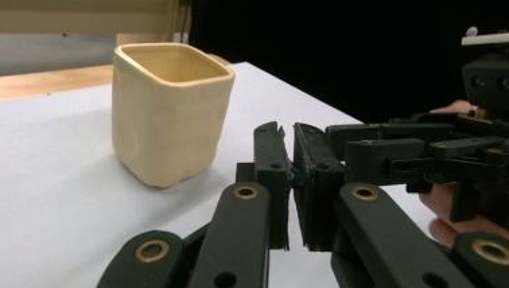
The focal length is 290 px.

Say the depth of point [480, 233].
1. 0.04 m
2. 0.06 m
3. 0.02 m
2
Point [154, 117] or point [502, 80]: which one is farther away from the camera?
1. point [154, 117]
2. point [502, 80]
1
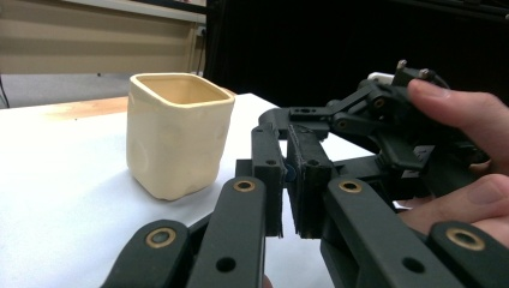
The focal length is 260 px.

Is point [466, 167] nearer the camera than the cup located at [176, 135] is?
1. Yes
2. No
1
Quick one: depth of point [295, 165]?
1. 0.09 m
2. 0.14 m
1
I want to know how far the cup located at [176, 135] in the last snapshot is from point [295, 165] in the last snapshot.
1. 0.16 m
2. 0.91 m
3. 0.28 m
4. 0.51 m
1
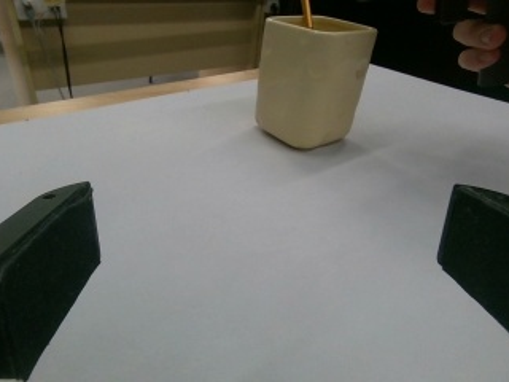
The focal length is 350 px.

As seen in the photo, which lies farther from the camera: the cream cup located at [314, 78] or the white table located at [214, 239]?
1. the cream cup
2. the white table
1
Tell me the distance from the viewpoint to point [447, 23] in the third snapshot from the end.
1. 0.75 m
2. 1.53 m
1
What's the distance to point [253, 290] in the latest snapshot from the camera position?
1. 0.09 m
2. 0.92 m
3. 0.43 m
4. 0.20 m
4
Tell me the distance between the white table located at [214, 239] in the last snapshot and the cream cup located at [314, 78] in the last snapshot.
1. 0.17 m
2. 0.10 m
1
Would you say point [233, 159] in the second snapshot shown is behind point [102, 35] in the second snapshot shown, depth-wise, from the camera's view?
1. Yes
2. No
2
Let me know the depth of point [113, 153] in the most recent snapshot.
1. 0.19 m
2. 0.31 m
2
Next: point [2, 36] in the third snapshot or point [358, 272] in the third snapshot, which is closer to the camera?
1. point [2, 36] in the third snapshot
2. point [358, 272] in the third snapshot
2
